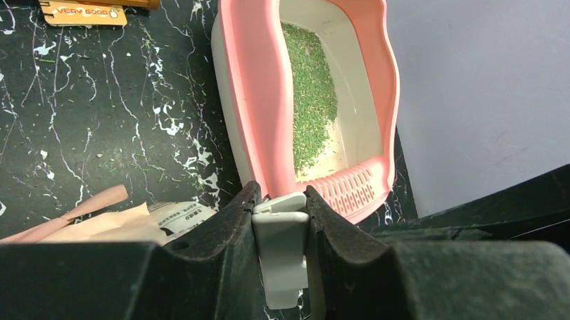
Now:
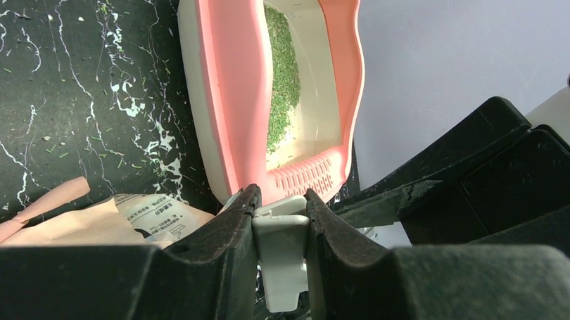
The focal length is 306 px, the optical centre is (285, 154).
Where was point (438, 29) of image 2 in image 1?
[484, 27]
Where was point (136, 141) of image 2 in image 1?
[176, 157]
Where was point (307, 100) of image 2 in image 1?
[345, 113]
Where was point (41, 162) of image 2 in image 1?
[95, 176]
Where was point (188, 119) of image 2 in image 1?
[224, 136]
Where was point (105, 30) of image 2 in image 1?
[149, 62]
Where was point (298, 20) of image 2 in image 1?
[329, 36]
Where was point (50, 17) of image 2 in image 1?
[104, 55]
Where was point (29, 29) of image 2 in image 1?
[88, 67]
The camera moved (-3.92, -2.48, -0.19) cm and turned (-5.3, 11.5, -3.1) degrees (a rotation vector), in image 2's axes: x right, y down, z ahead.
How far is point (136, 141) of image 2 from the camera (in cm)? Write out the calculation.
Match in image 1: (176, 157)
Lens distortion: small
Without the rotation = (176, 157) rotated by (5.3, -11.5, 3.1) degrees = (100, 119)
Shift in x = 100 - 136 = -36 px
Pixels from centre = 100 - 285 = -185 px
Depth = (focal length × move right - pixels from centre × move ahead) / shift = (306 × (-3.92) - (-185) × (-0.19)) / (-36) = (-1199.52 - 35.15) / (-36) = -1234.67 / (-36) = 34.3 cm
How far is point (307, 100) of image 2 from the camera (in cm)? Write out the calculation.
Match in image 1: (345, 113)
Lens distortion: small
Without the rotation = (345, 113) rotated by (5.3, -11.5, 3.1) degrees = (286, 86)
Shift in x = 286 - 307 = -21 px
Pixels from centre = 286 - 285 = 1 px
Depth = (focal length × move right - pixels from centre × move ahead) / shift = (306 × (-3.92) - 1 × (-0.19)) / (-21) = (-1199.52 - (-0.19)) / (-21) = -1199.33 / (-21) = 57.1 cm
